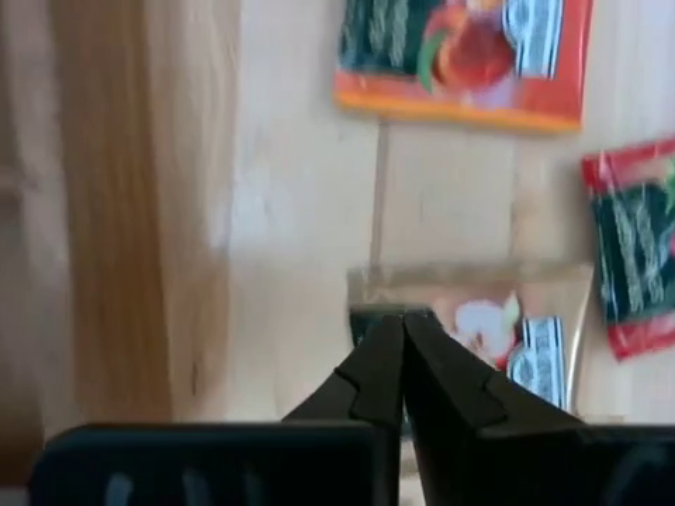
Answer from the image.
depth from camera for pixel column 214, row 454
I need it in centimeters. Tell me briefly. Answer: The depth of pixel column 214, row 454 is 3.6 centimeters.
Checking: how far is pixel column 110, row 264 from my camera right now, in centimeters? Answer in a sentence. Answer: The range from the camera to pixel column 110, row 264 is 14.2 centimeters.
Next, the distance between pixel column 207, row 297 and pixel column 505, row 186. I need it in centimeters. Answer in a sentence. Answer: Pixel column 207, row 297 and pixel column 505, row 186 sit about 10.0 centimeters from each other.
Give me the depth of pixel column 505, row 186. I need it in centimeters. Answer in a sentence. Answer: The distance between the camera and pixel column 505, row 186 comes out to 14.0 centimeters.
